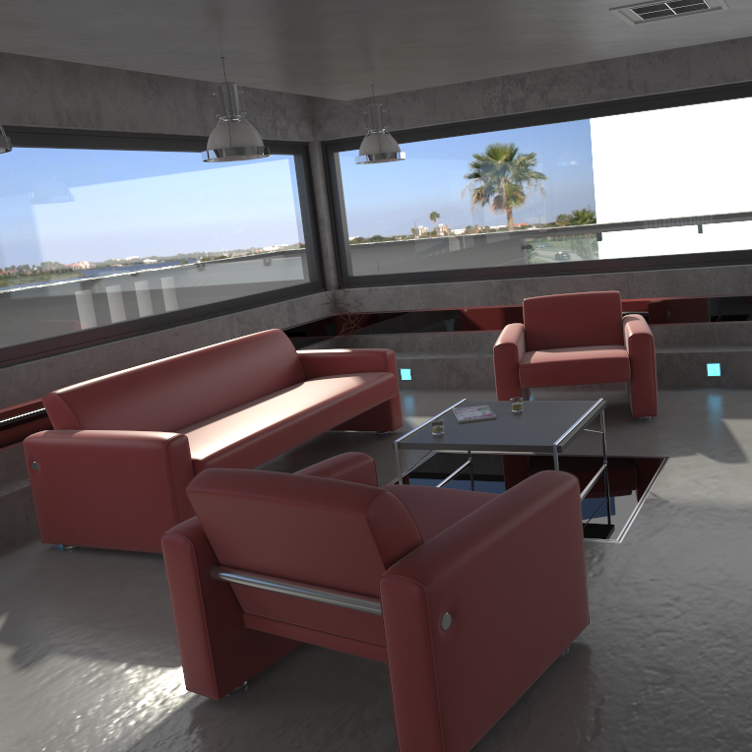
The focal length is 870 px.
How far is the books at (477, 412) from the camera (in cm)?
537.6
